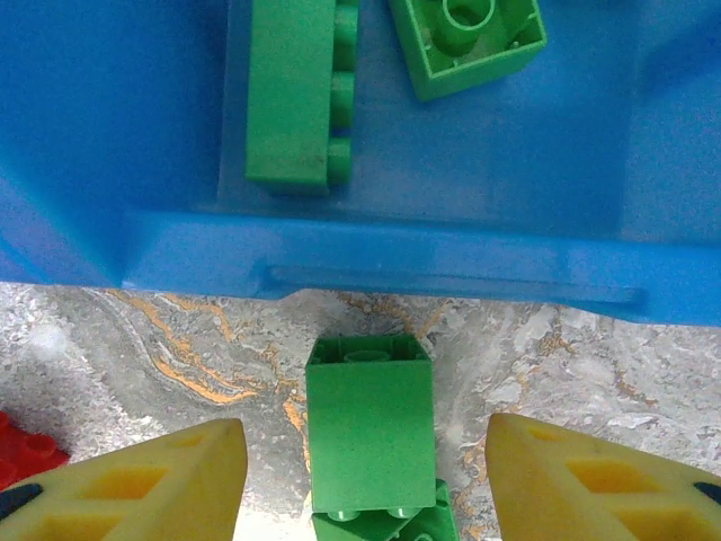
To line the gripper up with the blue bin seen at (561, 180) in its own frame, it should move 0.06 m to the right and 0.04 m up.
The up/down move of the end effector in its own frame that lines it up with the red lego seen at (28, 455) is 0.03 m down.
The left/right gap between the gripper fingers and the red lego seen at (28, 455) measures 0.10 m to the left.
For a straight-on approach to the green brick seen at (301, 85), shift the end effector 0.02 m to the left and 0.07 m up.
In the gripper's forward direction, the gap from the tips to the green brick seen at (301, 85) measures 0.04 m.
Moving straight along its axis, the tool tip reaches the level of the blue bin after 0.07 m.
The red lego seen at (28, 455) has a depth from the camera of 0.13 m.
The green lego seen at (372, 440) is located 0.02 m from the end effector's fingertips.
